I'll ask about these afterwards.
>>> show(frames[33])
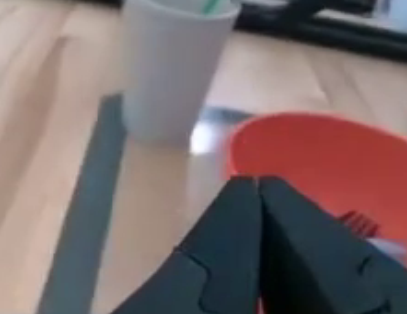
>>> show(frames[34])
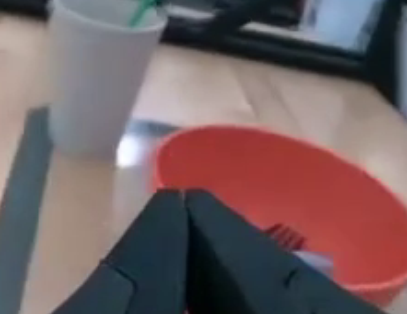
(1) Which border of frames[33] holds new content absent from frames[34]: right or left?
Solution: Left
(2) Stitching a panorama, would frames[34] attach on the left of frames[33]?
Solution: No
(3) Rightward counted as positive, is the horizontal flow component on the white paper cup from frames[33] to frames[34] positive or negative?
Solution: Negative
